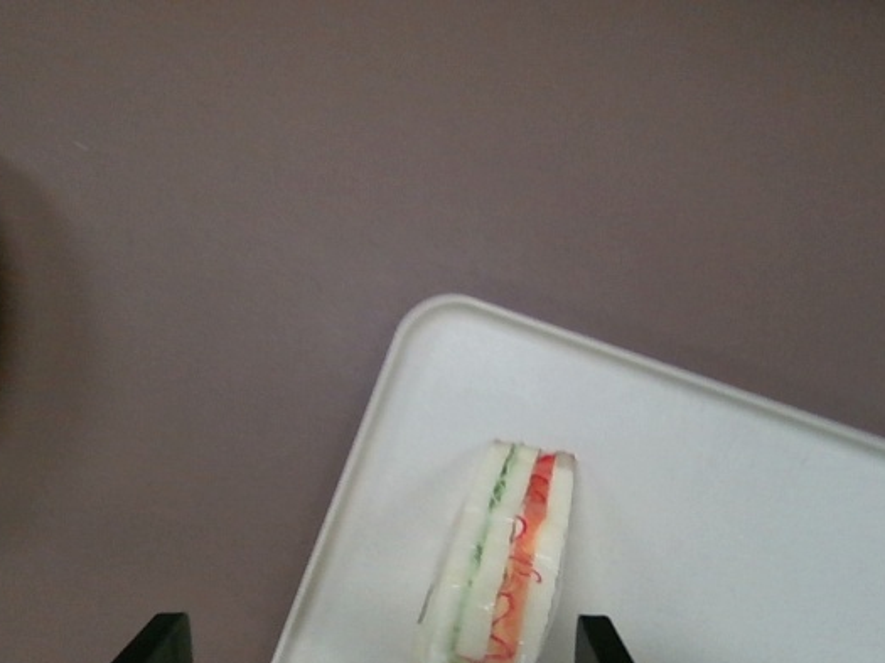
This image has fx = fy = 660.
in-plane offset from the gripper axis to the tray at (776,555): 19.0 cm right, 5.0 cm down
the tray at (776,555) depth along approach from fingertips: 16.8 cm
